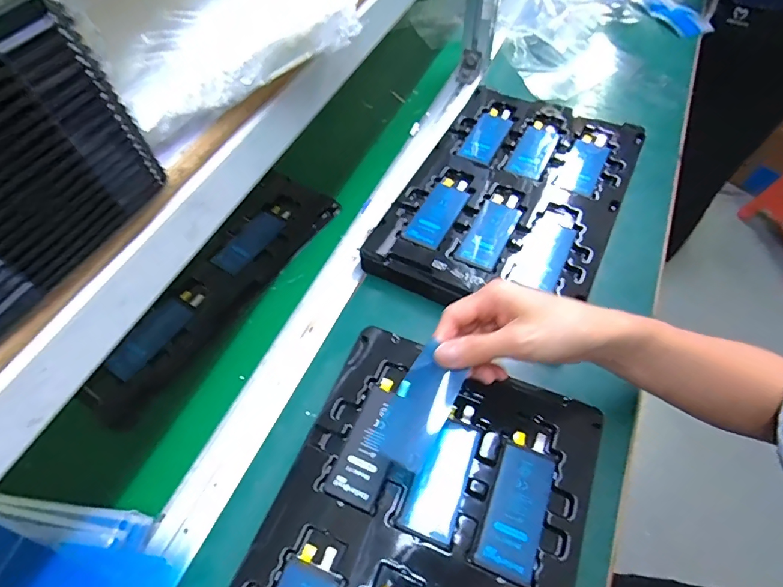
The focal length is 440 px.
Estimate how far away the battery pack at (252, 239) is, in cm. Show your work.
Edges: (221, 269), (276, 215)
Actual span ≈ 9.3 cm
Span in the image = √((276 - 221)² + (269 - 215)²) = 77 px
Depth = focal length × actual span / span in the image = 440 × 9.3 / 77 = 53.1 cm
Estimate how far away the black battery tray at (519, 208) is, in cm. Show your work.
Edges: (518, 97), (443, 305)
Actual span ≈ 26.3 cm
Span in the image = √((518 - 443)² + (305 - 97)²) = 221 px
Depth = focal length × actual span / span in the image = 440 × 26.3 / 221 = 52.4 cm
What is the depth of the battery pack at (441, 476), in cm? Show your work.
Edges: (464, 427), (420, 537)
Actual span ≈ 9.8 cm
Span in the image = √((464 - 420)² + (537 - 427)²) = 118 px
Depth = focal length × actual span / span in the image = 440 × 9.8 / 118 = 36.5 cm
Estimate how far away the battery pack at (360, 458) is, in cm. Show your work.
Edges: (392, 392), (339, 500)
Actual span ≈ 10.5 cm
Span in the image = √((392 - 339)² + (500 - 392)²) = 120 px
Depth = focal length × actual span / span in the image = 440 × 10.5 / 120 = 38.5 cm
